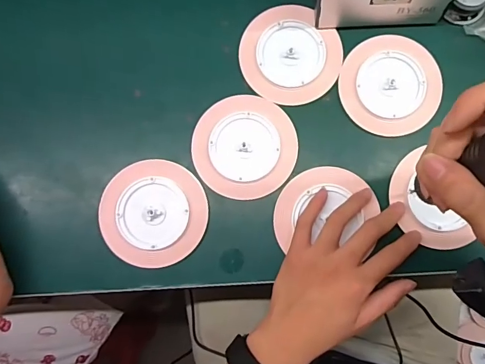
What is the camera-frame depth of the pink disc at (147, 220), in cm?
39.2
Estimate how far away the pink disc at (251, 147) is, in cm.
40.0
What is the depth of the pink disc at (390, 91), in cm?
40.7
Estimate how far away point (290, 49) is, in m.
0.405
